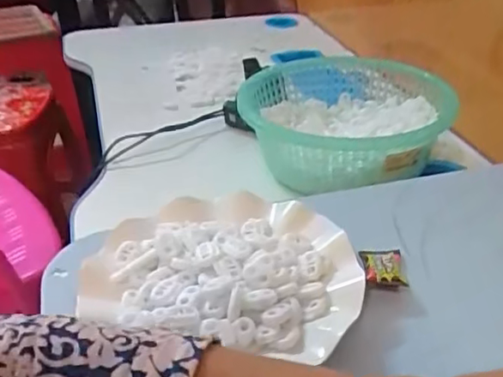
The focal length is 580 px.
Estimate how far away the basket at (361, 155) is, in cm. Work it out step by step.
Opposite edges: (247, 125), (456, 93)
Actual size ~ 24.6 cm
Apparent size = sqrt((456 - 247)**2 + (125 - 93)**2) = 211 px
Distance = focal length * actual size / apparent size = 580 * 24.6 / 211 = 67.6 cm
